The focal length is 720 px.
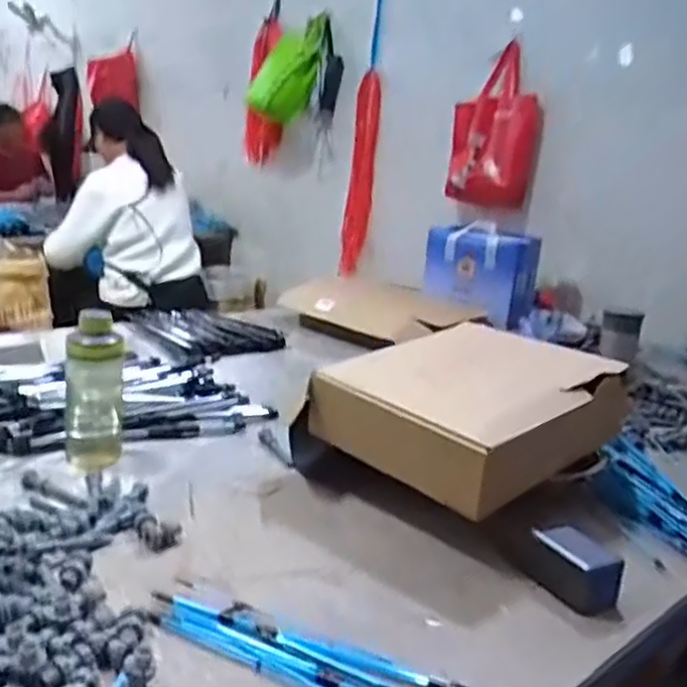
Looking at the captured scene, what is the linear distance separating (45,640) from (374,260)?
1.722 m

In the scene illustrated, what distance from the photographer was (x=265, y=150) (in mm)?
2351

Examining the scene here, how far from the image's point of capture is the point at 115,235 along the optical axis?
205.5cm

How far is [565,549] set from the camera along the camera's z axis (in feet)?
2.278

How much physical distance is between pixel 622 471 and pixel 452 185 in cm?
104.9

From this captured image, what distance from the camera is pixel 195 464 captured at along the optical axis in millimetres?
909

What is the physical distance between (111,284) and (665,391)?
58.52 inches

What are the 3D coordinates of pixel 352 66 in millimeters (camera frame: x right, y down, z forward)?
(25, -798, 2083)

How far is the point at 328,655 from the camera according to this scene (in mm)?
591

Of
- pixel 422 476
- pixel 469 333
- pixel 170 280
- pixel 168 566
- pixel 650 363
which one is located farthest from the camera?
pixel 170 280

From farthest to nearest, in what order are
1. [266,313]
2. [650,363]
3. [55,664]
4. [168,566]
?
[266,313] > [650,363] > [168,566] > [55,664]

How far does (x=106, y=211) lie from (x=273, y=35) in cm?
73.9

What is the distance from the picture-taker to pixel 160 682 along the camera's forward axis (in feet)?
1.817

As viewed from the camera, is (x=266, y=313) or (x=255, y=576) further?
(x=266, y=313)

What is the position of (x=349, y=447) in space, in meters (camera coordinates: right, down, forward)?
(0.006, 0.120, 0.833)

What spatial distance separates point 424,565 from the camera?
76.0 centimetres

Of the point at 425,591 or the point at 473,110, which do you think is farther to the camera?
the point at 473,110

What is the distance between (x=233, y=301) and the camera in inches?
93.04

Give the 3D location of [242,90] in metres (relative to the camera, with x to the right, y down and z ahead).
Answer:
(-0.354, -0.887, 2.525)

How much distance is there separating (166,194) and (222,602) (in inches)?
63.96

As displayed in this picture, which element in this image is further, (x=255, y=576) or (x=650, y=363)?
(x=650, y=363)

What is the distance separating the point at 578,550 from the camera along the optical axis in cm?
69.2

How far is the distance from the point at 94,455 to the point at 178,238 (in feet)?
4.257
